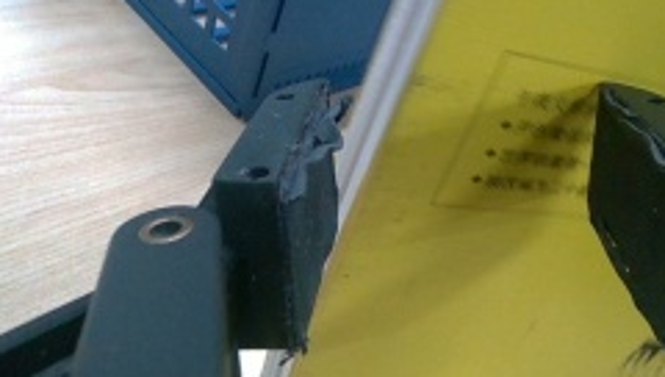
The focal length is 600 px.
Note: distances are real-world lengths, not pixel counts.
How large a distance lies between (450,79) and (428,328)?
0.231 feet

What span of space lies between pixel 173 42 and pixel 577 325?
0.23 m

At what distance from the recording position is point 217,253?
7.6cm

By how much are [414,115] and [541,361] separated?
0.10 m

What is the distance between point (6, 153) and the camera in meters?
0.24

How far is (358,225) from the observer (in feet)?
0.38

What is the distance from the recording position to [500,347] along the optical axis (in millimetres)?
156

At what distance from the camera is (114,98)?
27.5cm

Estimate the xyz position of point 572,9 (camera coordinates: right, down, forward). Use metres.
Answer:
(0.040, -0.030, 0.094)

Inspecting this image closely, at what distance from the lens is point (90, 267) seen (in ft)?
0.71

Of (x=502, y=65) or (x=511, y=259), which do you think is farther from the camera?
(x=511, y=259)

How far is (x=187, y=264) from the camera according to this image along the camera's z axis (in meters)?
0.07

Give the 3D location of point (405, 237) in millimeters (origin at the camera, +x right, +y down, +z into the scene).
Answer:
(15, 10, 123)

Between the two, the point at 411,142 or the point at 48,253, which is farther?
the point at 48,253

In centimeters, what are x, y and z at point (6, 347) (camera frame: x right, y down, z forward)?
(-3.7, 1.8, 7.7)

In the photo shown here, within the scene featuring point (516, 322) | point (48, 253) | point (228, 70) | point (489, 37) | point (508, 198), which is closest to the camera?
point (489, 37)

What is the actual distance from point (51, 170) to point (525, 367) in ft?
0.60

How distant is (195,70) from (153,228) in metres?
0.23

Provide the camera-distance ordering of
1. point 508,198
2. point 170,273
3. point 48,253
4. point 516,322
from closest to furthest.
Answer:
1. point 170,273
2. point 508,198
3. point 516,322
4. point 48,253

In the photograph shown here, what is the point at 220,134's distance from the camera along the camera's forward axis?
278mm

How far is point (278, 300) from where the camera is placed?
0.285ft

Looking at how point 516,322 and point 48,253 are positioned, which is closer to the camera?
point 516,322

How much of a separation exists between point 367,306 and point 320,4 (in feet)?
0.53
